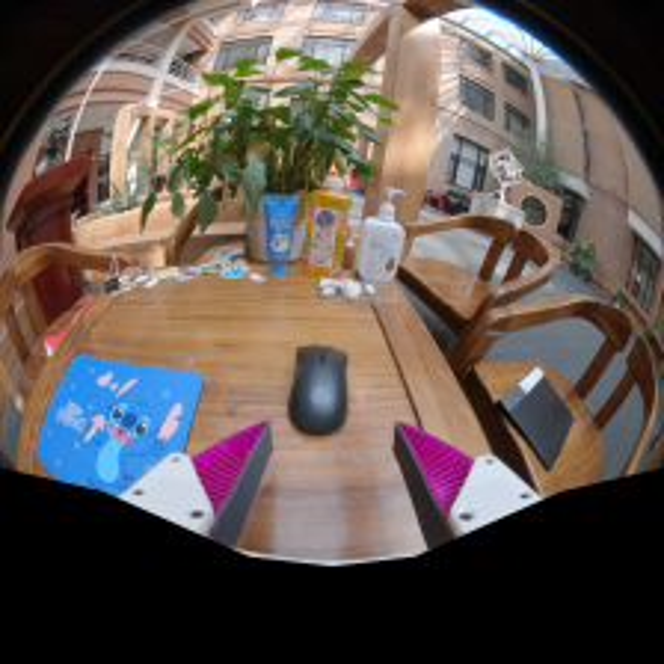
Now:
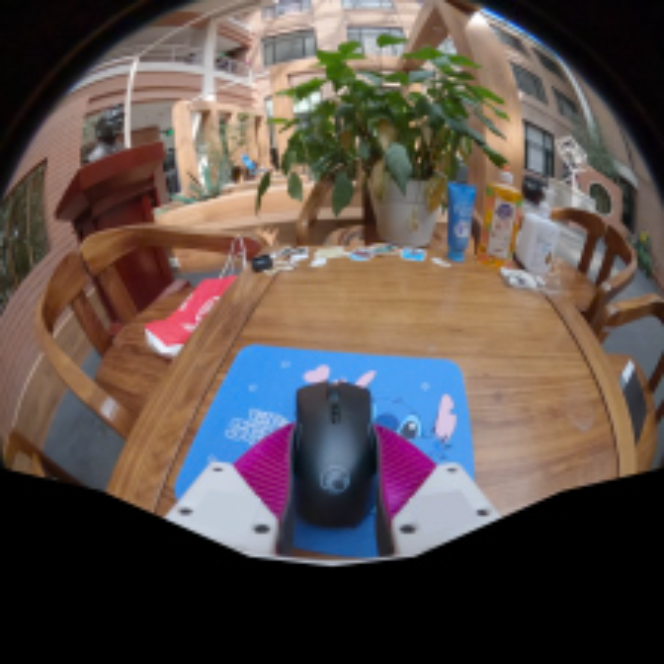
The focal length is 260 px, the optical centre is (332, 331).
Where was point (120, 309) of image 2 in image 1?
[35, 322]
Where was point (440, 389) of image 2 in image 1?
[176, 398]
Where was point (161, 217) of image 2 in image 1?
[81, 229]
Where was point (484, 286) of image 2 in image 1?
[290, 299]
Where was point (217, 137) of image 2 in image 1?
[149, 144]
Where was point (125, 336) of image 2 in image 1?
[37, 347]
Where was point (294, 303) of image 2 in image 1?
[116, 321]
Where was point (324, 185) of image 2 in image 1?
[201, 202]
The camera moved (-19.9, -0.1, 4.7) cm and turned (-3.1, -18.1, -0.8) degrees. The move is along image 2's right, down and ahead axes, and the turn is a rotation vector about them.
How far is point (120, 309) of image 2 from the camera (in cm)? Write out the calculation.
In image 1: (35, 322)
Lens distortion: too large to triangulate
Estimated depth ≈ 68.8 cm
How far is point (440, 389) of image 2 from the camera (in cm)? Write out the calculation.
In image 1: (176, 398)
Lens distortion: too large to triangulate
Estimated depth ≈ 24.5 cm
